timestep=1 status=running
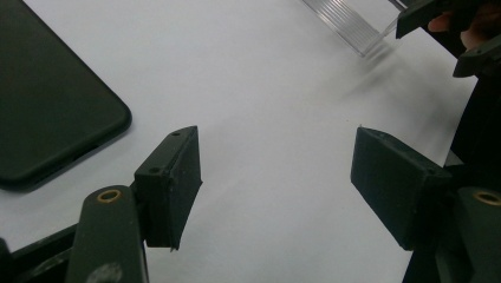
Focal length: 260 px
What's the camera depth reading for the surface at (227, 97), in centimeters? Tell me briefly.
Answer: Depth: 21.9 cm.
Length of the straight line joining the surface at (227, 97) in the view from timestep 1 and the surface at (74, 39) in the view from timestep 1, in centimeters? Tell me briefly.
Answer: The distance is about 12.2 cm.
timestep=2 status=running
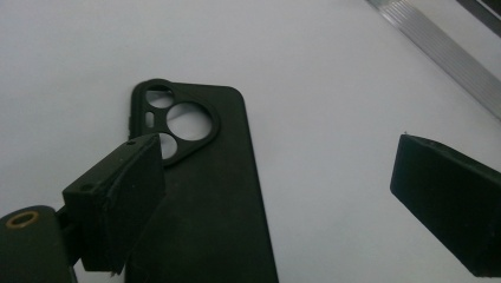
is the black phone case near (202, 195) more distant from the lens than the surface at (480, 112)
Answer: No.
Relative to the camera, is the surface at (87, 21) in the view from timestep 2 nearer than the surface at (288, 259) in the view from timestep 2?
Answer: No.
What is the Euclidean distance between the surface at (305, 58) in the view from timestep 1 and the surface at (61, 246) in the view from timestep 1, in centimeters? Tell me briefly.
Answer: That's roughly 28.0 cm.
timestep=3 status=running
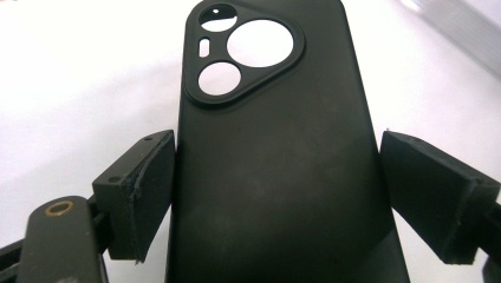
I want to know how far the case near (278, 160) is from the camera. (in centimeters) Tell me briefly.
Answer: Around 9.2 cm.
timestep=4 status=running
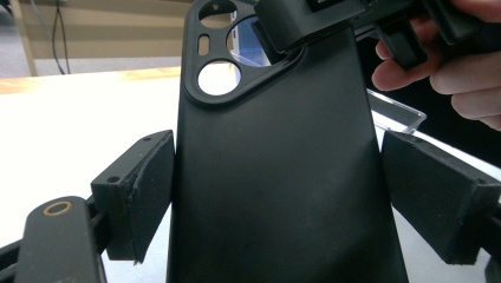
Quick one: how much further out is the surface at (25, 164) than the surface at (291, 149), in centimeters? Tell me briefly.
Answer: by 13.0 cm
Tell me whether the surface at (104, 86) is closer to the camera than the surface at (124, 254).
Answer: No.
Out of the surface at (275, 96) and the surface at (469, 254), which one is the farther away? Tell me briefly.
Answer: The surface at (275, 96) is the farther one.
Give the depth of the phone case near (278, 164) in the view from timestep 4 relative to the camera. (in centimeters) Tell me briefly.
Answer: It's roughly 8.7 cm from the lens.
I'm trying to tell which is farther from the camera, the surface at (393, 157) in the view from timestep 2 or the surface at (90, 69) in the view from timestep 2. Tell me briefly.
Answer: The surface at (393, 157) in the view from timestep 2, by depth.
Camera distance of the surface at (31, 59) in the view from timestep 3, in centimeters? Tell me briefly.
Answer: 18.3 cm or so.
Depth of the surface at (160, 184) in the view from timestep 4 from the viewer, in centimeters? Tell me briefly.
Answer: 8.2 cm from the camera.
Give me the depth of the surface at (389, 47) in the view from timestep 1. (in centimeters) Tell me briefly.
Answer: The camera is 38.4 cm from the surface at (389, 47) in the view from timestep 1.
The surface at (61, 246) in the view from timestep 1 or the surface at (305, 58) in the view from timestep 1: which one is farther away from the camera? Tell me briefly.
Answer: The surface at (305, 58) in the view from timestep 1, it's more distant.
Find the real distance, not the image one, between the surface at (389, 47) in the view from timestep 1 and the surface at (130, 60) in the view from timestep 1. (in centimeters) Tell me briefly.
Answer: Roughly 36.3 cm in a straight line.
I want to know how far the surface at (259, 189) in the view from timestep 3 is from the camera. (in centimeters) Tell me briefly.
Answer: Estimated at 8.9 cm.
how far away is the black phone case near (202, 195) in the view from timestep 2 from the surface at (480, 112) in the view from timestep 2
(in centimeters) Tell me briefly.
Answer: The distance is about 35.2 cm.
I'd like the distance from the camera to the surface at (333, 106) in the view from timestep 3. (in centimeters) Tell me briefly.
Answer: Depth: 9.8 cm.
